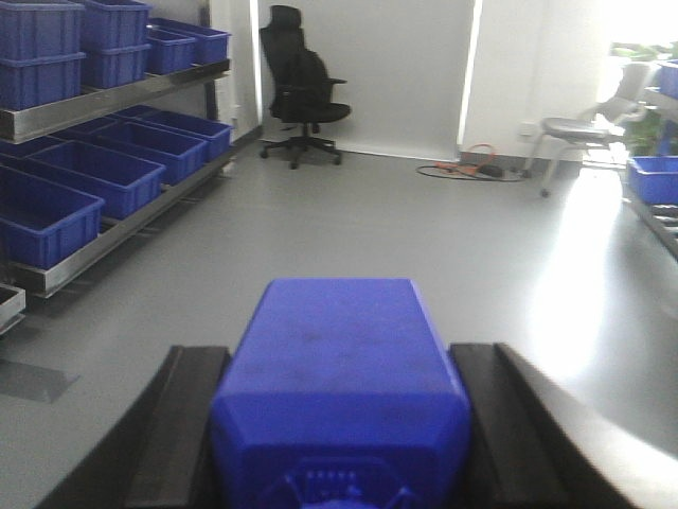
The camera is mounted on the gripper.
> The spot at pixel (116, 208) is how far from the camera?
216.8 centimeters
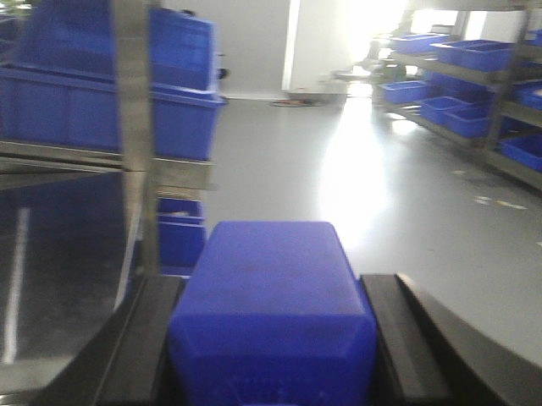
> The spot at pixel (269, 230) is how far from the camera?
11.8 centimeters
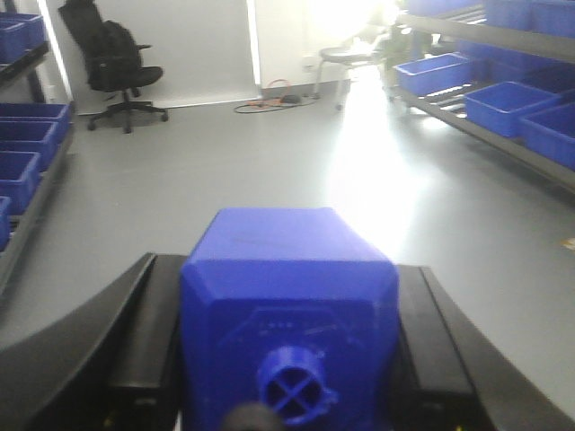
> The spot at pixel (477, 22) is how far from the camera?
244.0 centimeters
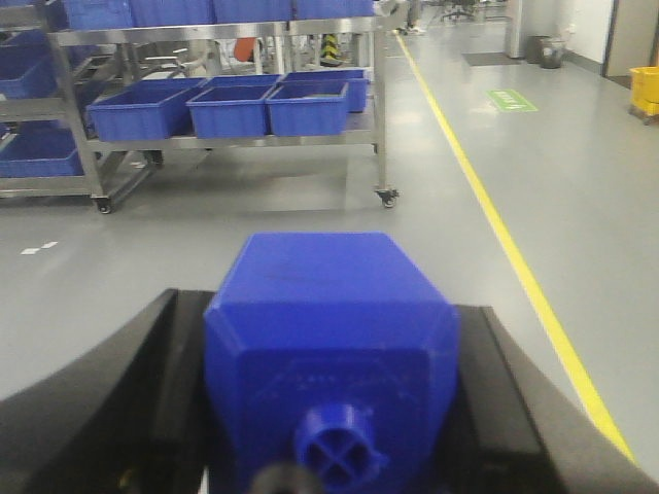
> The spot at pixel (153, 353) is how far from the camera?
8.7 centimeters
